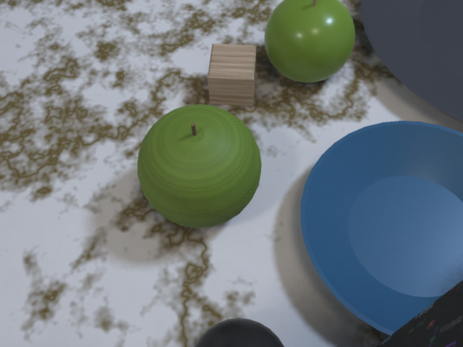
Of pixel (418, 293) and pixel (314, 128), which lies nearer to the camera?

pixel (418, 293)

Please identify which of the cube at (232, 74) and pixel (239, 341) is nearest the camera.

pixel (239, 341)

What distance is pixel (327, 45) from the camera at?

35.1 centimeters

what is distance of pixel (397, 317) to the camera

28.9 centimeters

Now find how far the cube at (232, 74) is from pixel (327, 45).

7.2 centimeters

